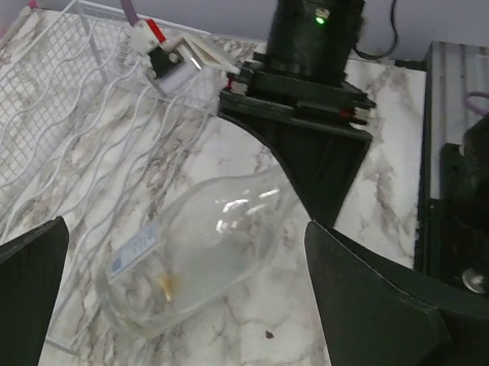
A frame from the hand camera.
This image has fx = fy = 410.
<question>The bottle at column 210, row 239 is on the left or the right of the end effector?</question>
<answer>Pretty sure it's right.</answer>
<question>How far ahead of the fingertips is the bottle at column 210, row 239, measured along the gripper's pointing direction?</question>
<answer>17.2 cm or so.</answer>
